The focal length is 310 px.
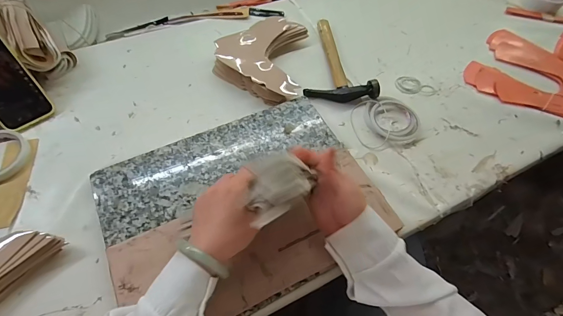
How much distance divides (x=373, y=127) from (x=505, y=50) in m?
0.429

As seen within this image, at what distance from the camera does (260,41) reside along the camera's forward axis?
0.604 m

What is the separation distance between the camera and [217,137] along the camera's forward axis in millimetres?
500

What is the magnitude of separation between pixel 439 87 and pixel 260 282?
0.529 m

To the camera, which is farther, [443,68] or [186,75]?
[443,68]

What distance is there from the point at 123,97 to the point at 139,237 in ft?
0.942

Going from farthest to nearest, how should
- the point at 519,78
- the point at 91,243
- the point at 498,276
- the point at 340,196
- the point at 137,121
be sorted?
the point at 498,276, the point at 519,78, the point at 137,121, the point at 91,243, the point at 340,196

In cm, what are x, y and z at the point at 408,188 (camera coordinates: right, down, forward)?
(20.7, 4.9, 50.5)

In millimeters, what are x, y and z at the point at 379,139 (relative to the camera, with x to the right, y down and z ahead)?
(173, -33, 548)

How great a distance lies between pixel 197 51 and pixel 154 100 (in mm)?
149

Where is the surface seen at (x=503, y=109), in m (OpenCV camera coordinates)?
(0.432, -0.094, 0.607)

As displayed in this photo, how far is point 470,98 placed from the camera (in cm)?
62.7

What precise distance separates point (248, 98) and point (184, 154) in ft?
0.573

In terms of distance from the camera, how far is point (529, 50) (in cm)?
71.9

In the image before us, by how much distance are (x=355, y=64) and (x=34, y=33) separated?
611 millimetres

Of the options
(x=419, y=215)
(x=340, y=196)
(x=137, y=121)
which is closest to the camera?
(x=340, y=196)

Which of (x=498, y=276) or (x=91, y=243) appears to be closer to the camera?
(x=91, y=243)

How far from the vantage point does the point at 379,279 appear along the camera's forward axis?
0.357 m

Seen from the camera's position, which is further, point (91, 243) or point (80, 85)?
point (80, 85)

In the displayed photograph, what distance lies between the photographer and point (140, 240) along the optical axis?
405mm

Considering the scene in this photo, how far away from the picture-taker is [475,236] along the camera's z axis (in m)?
1.246

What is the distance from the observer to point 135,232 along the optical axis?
412 mm

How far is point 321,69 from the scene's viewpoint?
0.643 meters
